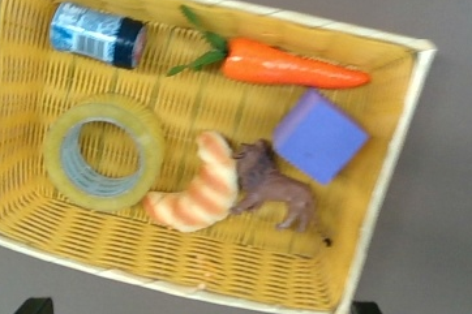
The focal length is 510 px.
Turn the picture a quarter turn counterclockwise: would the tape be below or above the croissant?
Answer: below
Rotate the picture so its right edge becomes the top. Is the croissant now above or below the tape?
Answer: above
